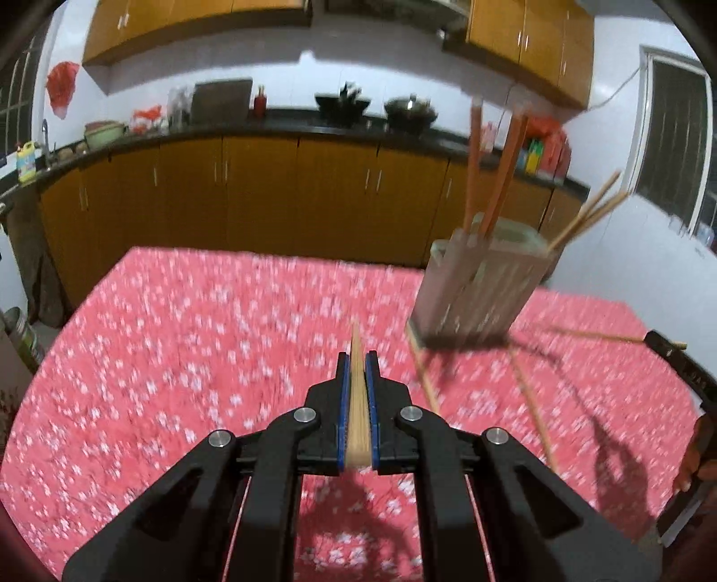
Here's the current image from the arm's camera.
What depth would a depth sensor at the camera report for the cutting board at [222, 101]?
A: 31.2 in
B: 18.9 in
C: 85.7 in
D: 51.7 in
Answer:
D
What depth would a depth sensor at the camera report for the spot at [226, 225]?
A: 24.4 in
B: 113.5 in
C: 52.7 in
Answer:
C
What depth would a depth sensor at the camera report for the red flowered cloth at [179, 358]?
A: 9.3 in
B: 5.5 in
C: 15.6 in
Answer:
A
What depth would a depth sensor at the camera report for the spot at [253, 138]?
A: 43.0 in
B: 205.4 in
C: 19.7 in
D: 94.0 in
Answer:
A
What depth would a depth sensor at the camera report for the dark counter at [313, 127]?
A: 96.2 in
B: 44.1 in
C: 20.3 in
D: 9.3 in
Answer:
B
